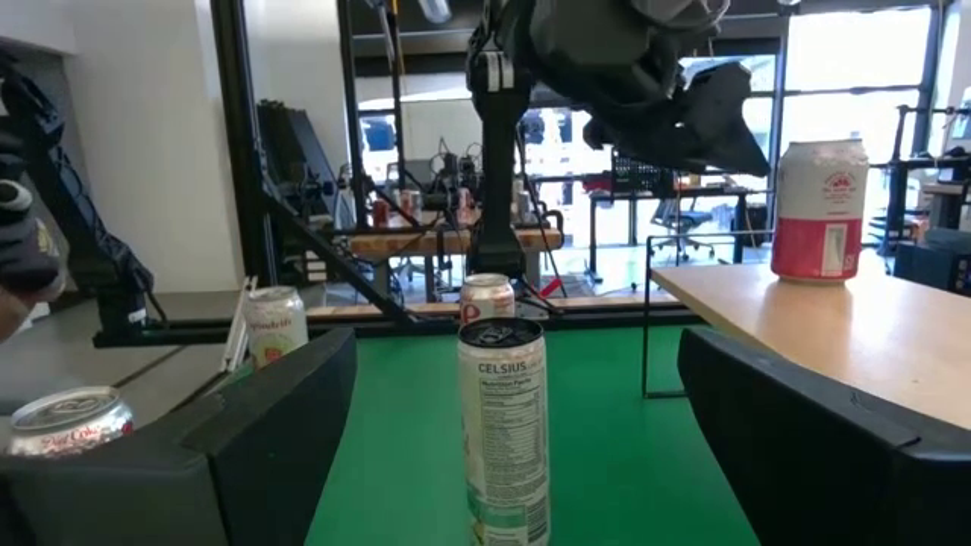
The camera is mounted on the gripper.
With the camera held level facing south, which way from centre lies the white-and-red can at column 821, row 191, east or west? Return JSON.
=> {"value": "west"}
Is it true that the tall white can at column 501, row 342 is closer to the camera than the white-and-red can at column 821, row 191? Return JSON.
=> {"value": "yes"}
Would a gripper starting at the right edge of the image have more or less risk of hitting the white-and-red can at column 821, row 191 than one at the left edge? Return JSON.
=> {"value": "more"}
Would a camera move just long enough to touch the white-and-red can at column 821, row 191 be too short to touch the tall white can at column 501, row 342? Return JSON.
=> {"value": "no"}
If a level laser beam moves upward across the image from its bottom, which of the white-and-red can at column 821, row 191 or the tall white can at column 501, row 342 does it cross first? Return JSON.
=> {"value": "the tall white can"}
